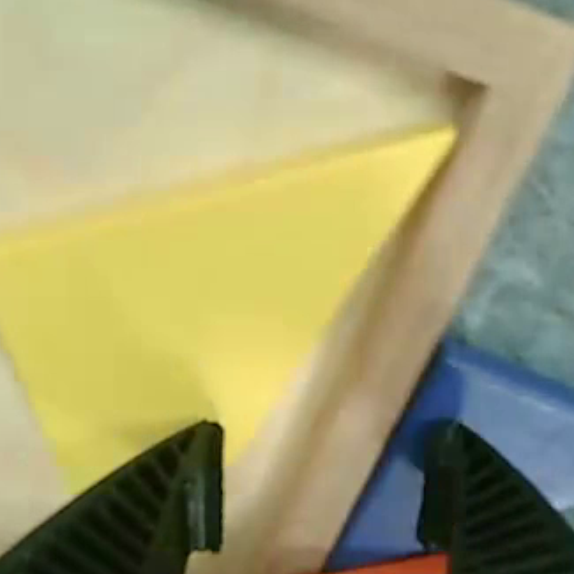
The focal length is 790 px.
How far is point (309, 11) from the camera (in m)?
0.10
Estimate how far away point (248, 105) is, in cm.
10.8
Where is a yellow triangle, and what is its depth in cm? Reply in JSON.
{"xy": [202, 297], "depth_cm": 11.3}
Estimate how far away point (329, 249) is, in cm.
10.9
